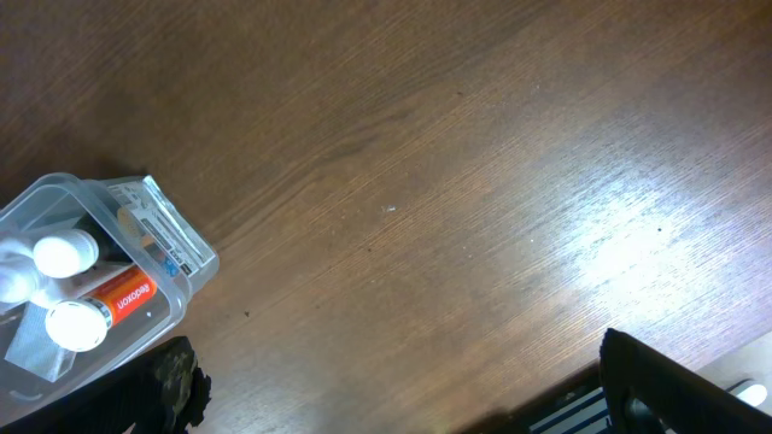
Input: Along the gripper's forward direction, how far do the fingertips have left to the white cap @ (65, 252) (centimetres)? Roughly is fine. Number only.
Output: 15
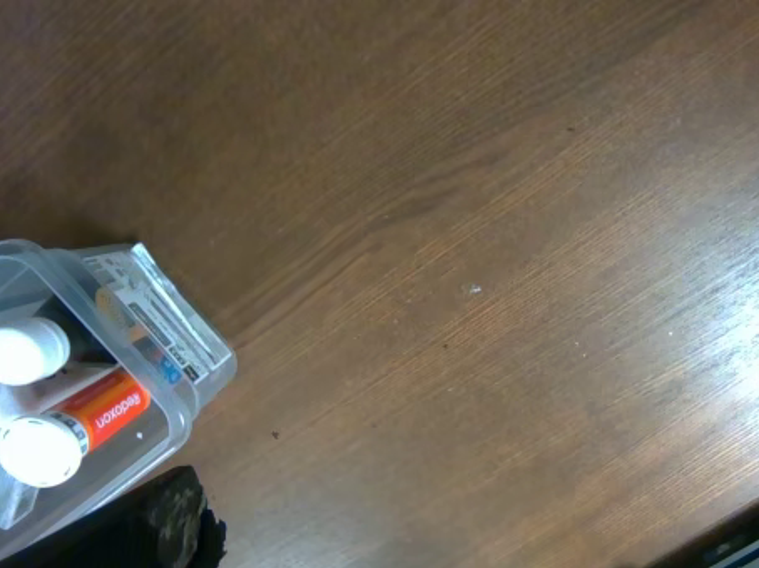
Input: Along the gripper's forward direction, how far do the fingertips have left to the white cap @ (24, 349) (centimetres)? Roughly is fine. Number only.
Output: 15
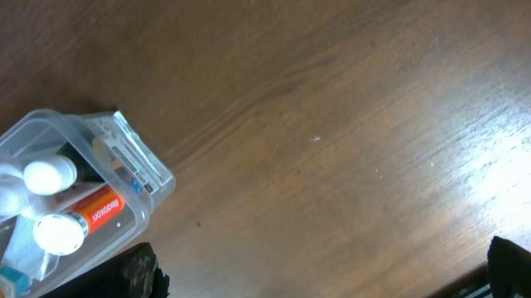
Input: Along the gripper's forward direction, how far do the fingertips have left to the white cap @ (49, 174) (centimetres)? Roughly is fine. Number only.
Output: 15
